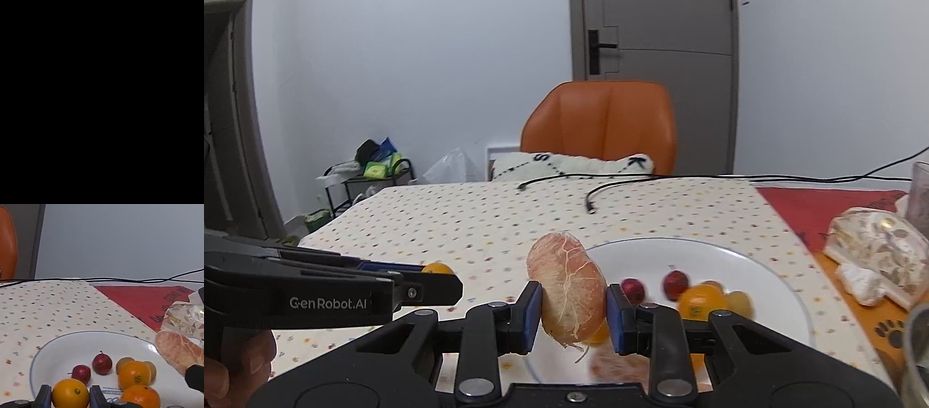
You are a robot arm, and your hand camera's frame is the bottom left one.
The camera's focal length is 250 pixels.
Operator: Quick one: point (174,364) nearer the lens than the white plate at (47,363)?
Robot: Yes.
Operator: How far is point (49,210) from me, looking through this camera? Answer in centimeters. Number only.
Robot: 170
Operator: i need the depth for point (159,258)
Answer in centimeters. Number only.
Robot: 106
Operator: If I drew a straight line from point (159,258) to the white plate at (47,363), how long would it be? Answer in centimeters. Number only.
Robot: 89
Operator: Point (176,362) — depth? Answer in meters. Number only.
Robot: 0.20
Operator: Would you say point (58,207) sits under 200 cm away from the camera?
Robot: Yes.
